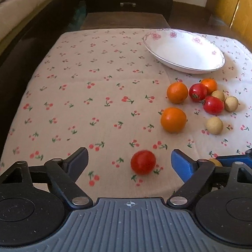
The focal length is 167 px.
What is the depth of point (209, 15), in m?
1.167
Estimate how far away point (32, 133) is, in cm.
20.6
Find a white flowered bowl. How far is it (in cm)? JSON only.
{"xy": [218, 67], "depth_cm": 28.7}
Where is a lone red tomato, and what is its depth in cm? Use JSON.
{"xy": [143, 162], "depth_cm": 17.7}
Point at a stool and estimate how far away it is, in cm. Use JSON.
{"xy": [124, 20], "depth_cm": 48.0}
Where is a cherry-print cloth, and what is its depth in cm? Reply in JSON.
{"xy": [97, 87], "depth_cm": 27.3}
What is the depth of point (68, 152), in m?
0.197
